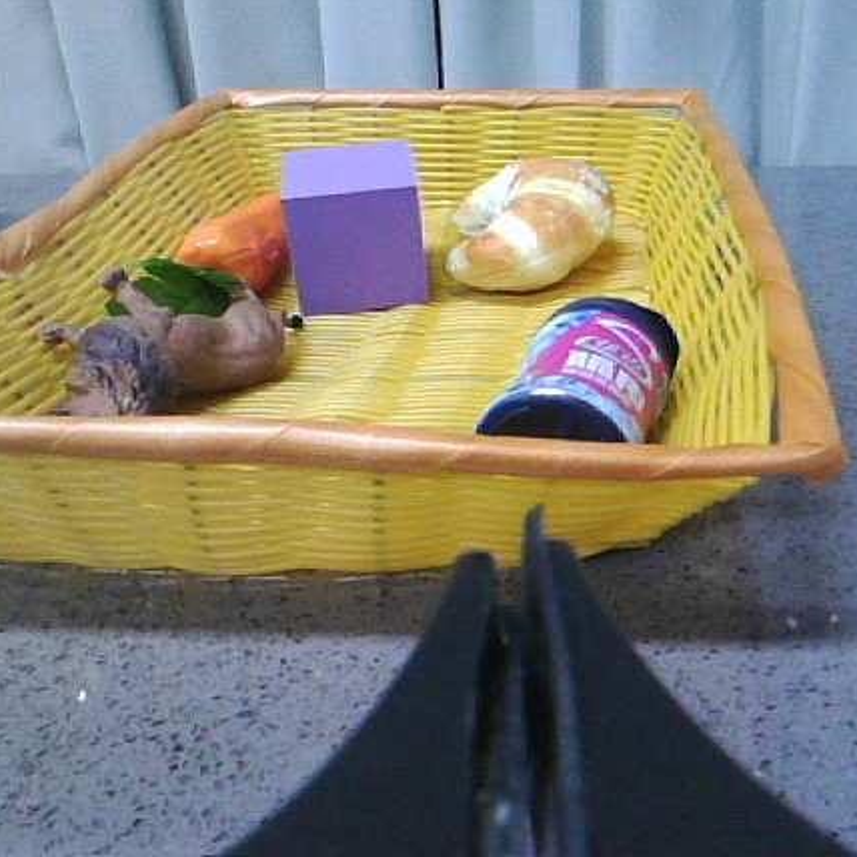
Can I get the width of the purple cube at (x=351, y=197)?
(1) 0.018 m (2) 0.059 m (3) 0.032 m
2
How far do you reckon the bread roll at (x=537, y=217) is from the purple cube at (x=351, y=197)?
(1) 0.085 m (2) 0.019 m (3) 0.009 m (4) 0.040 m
1
